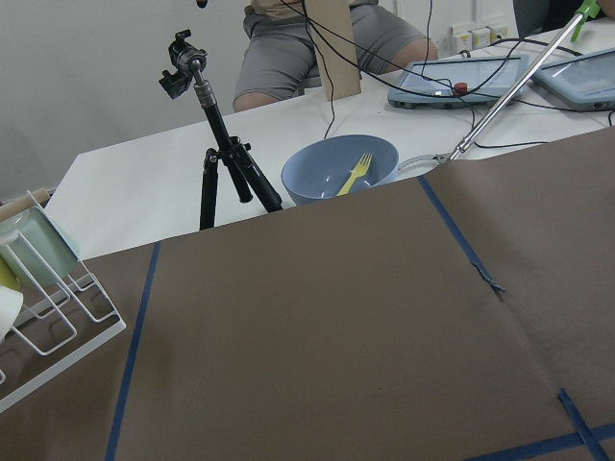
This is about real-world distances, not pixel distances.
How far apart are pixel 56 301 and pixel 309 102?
815mm

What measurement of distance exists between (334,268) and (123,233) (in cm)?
53.5

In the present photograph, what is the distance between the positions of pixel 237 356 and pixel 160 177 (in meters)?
0.687

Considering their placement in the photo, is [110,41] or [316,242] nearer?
[316,242]

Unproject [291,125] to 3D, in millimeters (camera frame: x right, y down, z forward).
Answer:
(-40, -266, 1104)

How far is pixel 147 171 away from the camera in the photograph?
1.082 metres

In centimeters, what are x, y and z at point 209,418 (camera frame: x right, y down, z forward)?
(-9.2, 17.4, 42.0)

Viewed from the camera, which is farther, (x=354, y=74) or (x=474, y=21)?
(x=474, y=21)

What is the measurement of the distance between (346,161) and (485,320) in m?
0.438

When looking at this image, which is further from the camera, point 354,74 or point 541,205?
point 354,74

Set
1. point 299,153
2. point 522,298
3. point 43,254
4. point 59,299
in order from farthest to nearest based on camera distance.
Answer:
point 299,153
point 59,299
point 43,254
point 522,298

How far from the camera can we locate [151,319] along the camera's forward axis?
0.539 m

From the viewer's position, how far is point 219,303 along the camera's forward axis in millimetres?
535

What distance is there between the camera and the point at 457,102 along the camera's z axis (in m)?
0.971

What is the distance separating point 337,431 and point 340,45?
3.108 ft

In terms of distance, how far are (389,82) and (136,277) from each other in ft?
2.794

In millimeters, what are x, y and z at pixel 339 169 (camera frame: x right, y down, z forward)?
(57, -115, 805)

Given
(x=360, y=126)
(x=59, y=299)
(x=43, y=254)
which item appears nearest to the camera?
(x=43, y=254)

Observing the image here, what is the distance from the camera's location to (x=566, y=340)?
40.3 cm

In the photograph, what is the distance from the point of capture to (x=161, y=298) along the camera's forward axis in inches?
22.21

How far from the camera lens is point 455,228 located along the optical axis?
54.7 centimetres

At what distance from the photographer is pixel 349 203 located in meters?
0.634

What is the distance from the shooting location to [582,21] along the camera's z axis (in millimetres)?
1071
